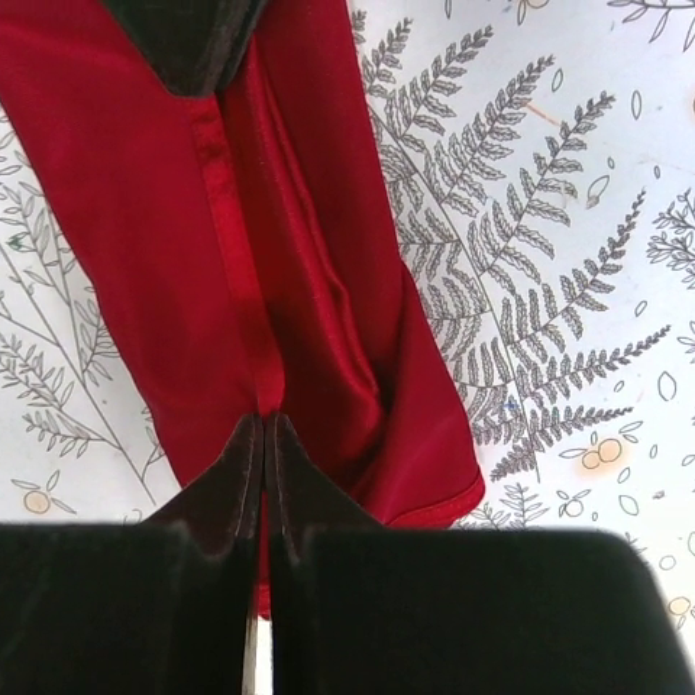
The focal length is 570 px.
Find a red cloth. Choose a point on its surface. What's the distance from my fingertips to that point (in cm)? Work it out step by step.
Where the fingertips would meet: pixel (266, 427), depth ≈ 14.9 cm
Red cloth: pixel (228, 220), depth ≈ 15.4 cm
Ahead = object depth - fingertip depth = 15.4 - 14.9 = 0.5 cm
Right of the fingertips ≈ -1.0 cm
Down from the fingertips ≈ -5.5 cm
Distance = √(ahead² + right² + down²) = √(0.5² + (-1.0)² + (-5.5)²) = 5.6 cm
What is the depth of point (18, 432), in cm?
18.8
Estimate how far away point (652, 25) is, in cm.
14.3
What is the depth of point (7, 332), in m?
0.175
